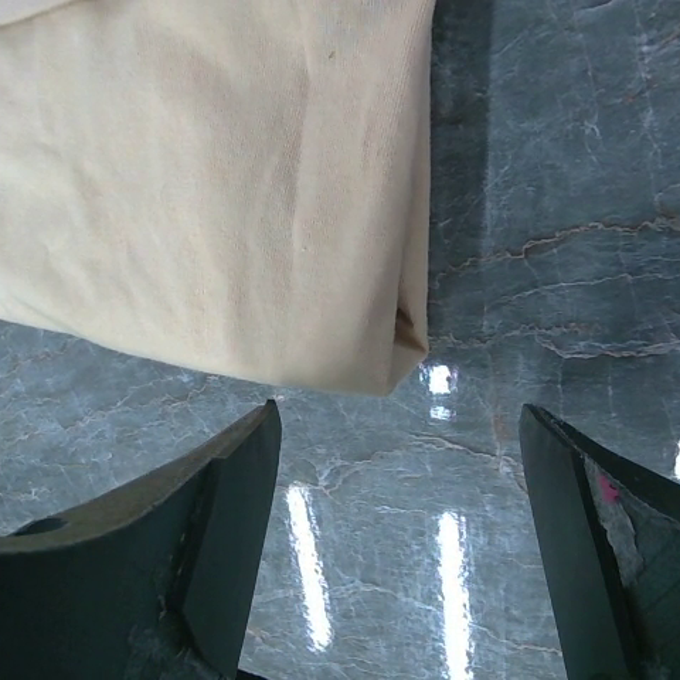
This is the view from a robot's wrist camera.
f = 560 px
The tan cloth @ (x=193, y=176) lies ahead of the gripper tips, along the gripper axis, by 5 centimeters.
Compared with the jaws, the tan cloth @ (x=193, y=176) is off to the left.
